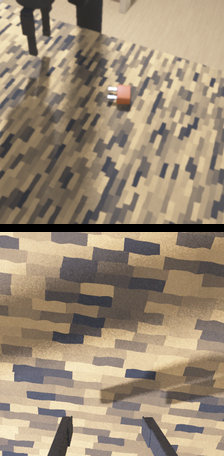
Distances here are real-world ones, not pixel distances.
The direct distance between point (190, 445) and point (205, 289) works out to 16.7 centimetres.
The direct distance between point (222, 299) and point (107, 365) works out to 12.0 centimetres.
The direct distance between point (25, 291) and point (82, 349) works out to 7.5 centimetres.
The camera's distance to point (25, 291) comes out to 13.7 centimetres.
From the lens, point (222, 299) is about 15.8 centimetres away.
In this image, the depth of point (66, 375) is roughly 15.0 centimetres.
